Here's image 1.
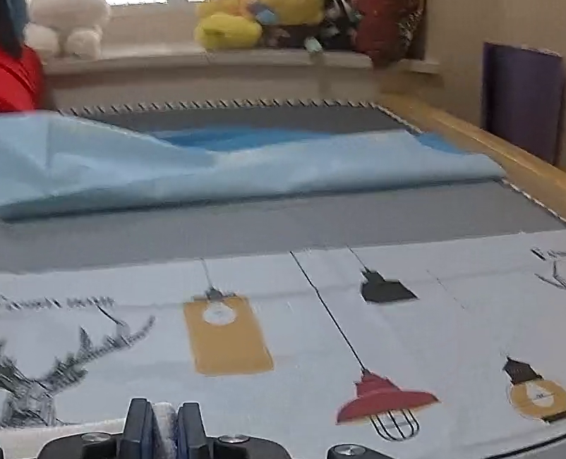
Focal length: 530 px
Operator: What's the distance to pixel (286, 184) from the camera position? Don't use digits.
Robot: Seventy-five centimetres
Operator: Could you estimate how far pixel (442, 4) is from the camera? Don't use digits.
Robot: One hundred thirty-one centimetres
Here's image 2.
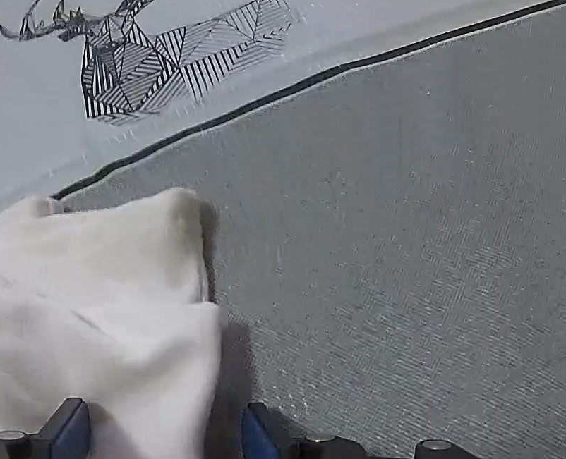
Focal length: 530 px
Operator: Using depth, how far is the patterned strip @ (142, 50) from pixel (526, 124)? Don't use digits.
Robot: Twenty-one centimetres
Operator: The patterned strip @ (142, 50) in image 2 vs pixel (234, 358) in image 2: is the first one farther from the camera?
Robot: Yes
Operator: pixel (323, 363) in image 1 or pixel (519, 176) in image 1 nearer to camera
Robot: Pixel (323, 363) in image 1
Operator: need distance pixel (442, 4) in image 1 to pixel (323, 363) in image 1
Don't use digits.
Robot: One hundred twenty-two centimetres
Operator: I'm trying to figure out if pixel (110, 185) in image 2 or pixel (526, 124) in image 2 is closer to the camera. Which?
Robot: Pixel (526, 124) in image 2
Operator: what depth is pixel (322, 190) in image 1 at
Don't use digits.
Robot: Seventy-seven centimetres
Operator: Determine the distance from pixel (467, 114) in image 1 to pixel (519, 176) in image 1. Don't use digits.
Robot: Fifty-six centimetres
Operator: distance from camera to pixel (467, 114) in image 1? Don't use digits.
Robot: One hundred thirty-six centimetres
